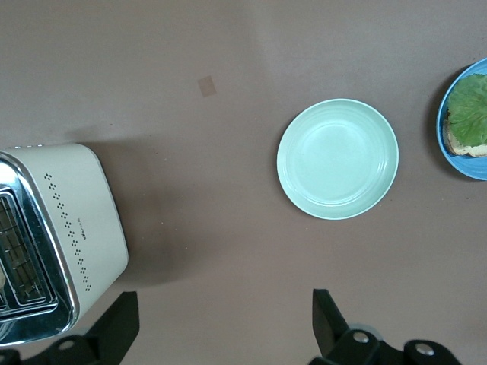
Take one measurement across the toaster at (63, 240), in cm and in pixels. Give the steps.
Physical size ≈ 26.4 cm
Edges: (63, 144), (63, 331)
Apparent size = 331 - 144 = 187 px
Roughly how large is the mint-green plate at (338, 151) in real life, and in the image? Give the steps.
Physical size ≈ 20.0 cm
Edges: (277, 159), (398, 159)
Apparent size = 398 - 277 = 121 px
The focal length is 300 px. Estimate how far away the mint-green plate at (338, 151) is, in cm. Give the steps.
Distance = focal length × physical size / apparent size = 300 × 20.0 / 121 = 49.6 cm
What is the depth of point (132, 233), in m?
0.54
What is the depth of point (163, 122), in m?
0.50
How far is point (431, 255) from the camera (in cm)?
53.6
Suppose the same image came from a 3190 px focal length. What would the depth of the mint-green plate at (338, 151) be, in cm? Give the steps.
Distance = focal length × physical size / apparent size = 3190 × 20.0 / 121 = 527.3 cm
